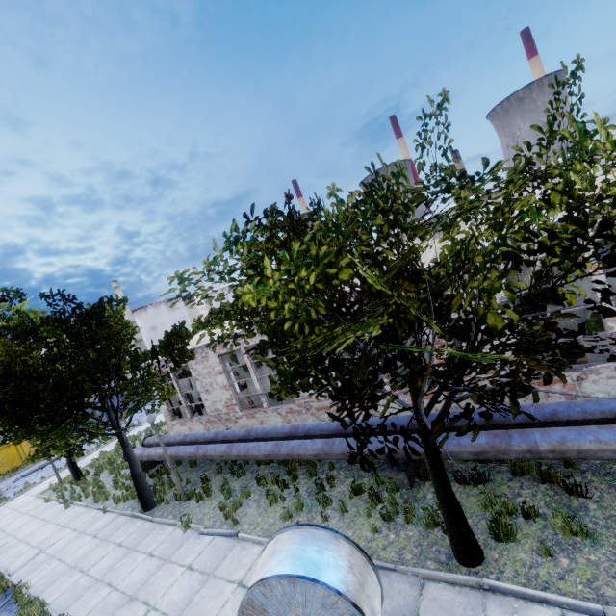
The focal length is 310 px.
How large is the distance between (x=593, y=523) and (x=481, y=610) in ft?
8.47

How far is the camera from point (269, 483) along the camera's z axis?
10.2 metres

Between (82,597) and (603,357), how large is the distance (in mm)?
15809

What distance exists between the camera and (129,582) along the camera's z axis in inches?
327

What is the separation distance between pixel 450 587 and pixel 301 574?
2.96 m

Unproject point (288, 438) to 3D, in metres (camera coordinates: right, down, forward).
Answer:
(-0.70, 4.65, 10.98)

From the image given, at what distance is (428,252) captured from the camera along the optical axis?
11695mm

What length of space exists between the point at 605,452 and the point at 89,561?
559 inches

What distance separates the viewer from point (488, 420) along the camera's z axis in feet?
10.8

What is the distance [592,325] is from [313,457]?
28.8 feet

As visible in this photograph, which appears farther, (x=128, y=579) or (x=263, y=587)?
(x=128, y=579)

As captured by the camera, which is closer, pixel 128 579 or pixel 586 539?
pixel 586 539

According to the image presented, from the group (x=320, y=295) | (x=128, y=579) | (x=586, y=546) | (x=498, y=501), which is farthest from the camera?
(x=128, y=579)

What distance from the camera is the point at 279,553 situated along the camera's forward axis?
15.3 ft

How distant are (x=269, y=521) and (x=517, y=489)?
6.29m

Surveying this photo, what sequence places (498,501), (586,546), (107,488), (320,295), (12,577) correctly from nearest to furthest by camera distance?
(320,295)
(586,546)
(498,501)
(12,577)
(107,488)

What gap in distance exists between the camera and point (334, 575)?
4.28 meters

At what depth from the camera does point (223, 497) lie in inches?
420

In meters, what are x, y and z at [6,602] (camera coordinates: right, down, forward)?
(-9.18, 8.94, 9.37)

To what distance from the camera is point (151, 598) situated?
7.50 m

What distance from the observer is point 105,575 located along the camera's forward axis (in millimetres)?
8984

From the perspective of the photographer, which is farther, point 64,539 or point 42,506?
point 42,506

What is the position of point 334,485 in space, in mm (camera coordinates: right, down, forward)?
(771, 5171, 8969)
